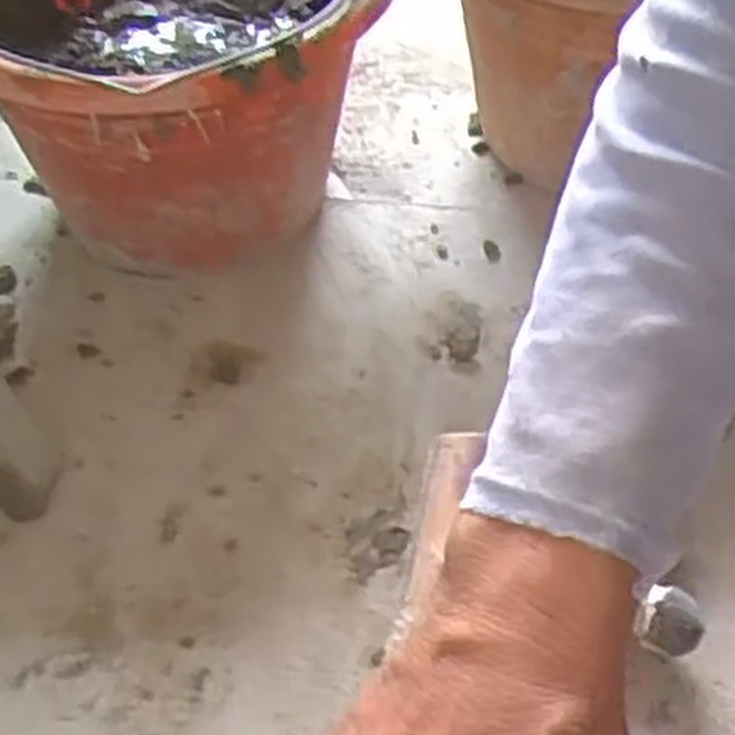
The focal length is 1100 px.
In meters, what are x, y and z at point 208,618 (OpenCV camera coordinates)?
(-0.069, 0.108, 0.478)

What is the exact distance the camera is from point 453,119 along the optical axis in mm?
695

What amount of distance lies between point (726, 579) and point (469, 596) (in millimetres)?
245

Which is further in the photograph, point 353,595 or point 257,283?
point 257,283

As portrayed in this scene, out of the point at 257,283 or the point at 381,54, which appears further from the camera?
the point at 381,54

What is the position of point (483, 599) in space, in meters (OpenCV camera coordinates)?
(0.029, 0.059, 0.278)

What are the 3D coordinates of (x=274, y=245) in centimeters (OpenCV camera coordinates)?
(-5.2, -6.8, 61.4)

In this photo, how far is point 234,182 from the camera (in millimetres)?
555

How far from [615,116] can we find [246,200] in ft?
0.995

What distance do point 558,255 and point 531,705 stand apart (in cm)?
11.8

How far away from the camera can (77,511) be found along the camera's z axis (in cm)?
51.6

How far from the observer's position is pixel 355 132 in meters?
0.684

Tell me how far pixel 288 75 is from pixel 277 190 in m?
0.095

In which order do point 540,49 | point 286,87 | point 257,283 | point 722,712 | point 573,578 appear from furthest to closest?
point 257,283, point 540,49, point 286,87, point 722,712, point 573,578

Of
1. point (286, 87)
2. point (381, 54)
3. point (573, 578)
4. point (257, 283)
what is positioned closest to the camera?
point (573, 578)

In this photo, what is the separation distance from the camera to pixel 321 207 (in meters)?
0.624

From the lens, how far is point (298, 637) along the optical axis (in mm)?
474

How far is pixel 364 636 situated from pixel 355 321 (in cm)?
17.8

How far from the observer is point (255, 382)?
1.853 feet

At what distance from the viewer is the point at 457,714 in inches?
10.52

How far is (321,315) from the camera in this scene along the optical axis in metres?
0.591

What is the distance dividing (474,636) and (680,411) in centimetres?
7.6

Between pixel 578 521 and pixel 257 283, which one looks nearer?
pixel 578 521
